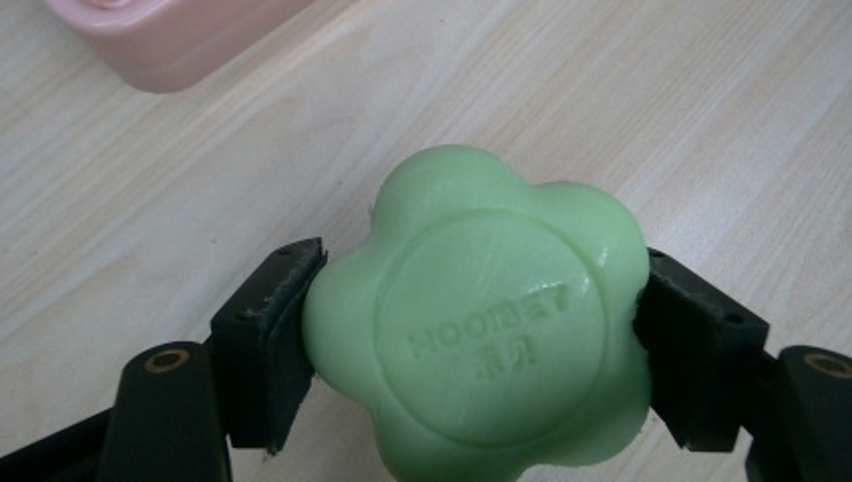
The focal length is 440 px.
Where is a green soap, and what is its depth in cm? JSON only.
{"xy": [469, 316], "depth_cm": 7.3}
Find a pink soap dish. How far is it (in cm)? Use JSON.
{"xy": [163, 41], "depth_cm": 13.5}
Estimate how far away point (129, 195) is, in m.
0.15
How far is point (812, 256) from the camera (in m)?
0.16
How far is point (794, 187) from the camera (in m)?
0.17
